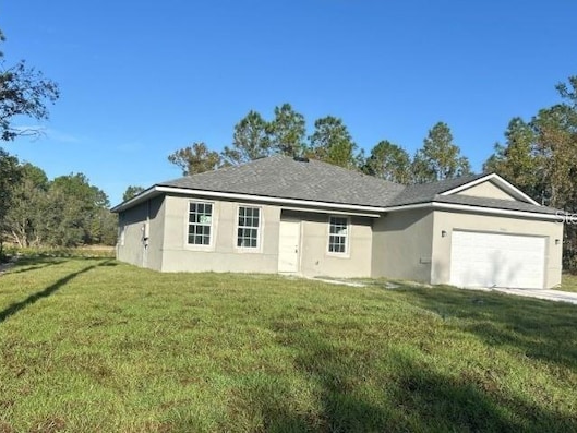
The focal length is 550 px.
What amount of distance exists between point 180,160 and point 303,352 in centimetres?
4470

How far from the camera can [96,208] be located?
65742 millimetres

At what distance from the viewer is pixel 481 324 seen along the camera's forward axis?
27.0 ft

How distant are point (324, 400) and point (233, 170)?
1534 cm

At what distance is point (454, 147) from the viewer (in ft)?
149

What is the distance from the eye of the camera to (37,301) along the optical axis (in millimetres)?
9021

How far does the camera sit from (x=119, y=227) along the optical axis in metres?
29.1

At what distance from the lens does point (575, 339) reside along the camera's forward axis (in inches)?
298

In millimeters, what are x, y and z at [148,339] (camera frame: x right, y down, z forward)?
(-1601, 1414, 6274)

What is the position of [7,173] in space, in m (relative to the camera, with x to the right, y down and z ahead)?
(-9.51, -1.44, 18.50)

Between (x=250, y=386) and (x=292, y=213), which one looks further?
(x=292, y=213)

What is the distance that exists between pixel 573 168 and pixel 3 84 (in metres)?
25.4

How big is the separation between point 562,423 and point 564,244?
89.3 ft

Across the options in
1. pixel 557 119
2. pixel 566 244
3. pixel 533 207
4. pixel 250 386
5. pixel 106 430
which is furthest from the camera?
pixel 557 119

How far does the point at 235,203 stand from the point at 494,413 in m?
13.5

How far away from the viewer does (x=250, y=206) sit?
57.7 feet

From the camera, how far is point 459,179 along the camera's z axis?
63.6 ft

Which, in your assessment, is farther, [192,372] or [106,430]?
[192,372]

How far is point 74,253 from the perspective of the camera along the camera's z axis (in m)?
33.9

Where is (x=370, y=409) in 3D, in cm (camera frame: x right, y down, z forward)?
(65, 153, 433)

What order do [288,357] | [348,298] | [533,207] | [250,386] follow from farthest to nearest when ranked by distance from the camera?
[533,207] → [348,298] → [288,357] → [250,386]

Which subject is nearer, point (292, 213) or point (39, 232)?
point (292, 213)

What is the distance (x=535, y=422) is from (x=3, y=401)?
13.6 feet
